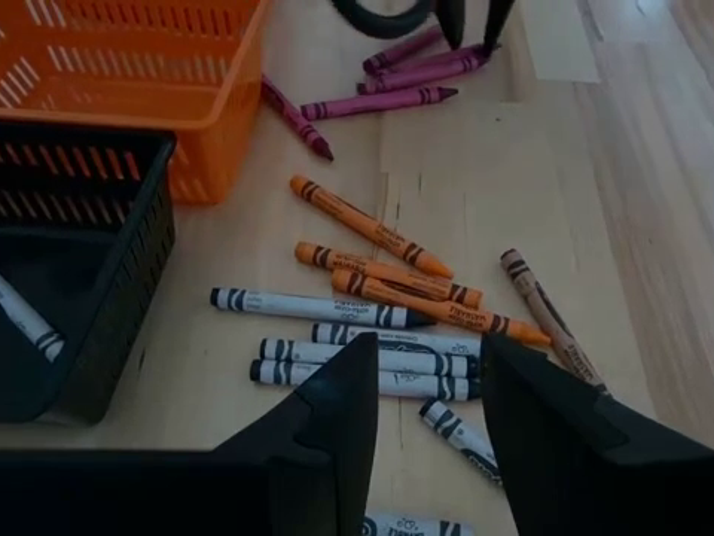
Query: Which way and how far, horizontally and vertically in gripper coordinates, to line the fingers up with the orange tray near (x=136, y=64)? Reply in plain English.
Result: To line the gripper up with the orange tray near (x=136, y=64) in its own frame, it should move 0.154 m to the left and 0.069 m up.
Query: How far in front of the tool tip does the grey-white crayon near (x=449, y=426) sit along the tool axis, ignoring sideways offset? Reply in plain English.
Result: To be level with the grey-white crayon near (x=449, y=426), the gripper must still advance 0.044 m.
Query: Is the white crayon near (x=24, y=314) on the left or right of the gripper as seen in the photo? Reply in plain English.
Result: To center on the white crayon near (x=24, y=314), the arm must translate left.
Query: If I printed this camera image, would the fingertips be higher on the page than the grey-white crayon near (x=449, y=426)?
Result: Yes.
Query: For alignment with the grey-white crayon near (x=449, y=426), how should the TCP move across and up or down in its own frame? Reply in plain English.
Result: Aligning the claw with the grey-white crayon near (x=449, y=426) in the gripper's frame takes 0.012 m to the right and 0.056 m down.
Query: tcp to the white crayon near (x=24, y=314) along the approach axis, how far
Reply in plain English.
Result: The along-axis distance from the fingertips to the white crayon near (x=24, y=314) works out to 0.072 m.
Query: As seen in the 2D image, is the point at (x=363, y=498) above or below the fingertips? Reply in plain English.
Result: In the 2D image, the point at (x=363, y=498) is below the fingertips.
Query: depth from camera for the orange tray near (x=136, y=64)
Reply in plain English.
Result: By my estimate, the orange tray near (x=136, y=64) is 0.276 m from the camera.
